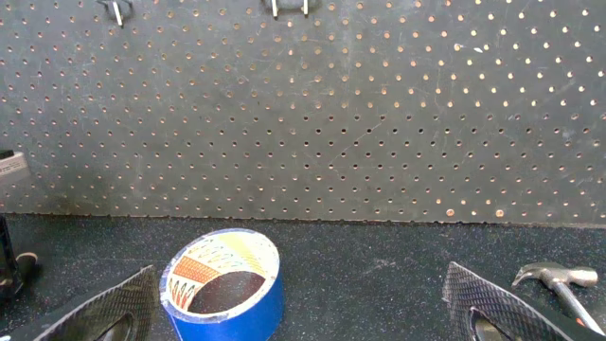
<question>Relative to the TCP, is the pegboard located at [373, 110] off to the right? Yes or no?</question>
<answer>Yes.</answer>
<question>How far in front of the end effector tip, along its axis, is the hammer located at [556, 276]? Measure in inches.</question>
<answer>About 4.7 in.</answer>
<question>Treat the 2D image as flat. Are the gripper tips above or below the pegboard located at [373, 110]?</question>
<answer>Below.</answer>
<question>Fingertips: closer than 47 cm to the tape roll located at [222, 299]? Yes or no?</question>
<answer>Yes.</answer>
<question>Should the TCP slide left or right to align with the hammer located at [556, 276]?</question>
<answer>Right.</answer>
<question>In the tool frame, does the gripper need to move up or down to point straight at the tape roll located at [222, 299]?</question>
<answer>Down.</answer>
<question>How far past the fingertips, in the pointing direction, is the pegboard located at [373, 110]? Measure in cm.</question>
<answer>About 22.9 cm.</answer>
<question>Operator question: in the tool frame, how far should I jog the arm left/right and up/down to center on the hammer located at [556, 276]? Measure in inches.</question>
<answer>8.5 in to the right, then 5.0 in down.</answer>
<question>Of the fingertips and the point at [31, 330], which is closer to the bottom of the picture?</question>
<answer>The point at [31, 330].</answer>
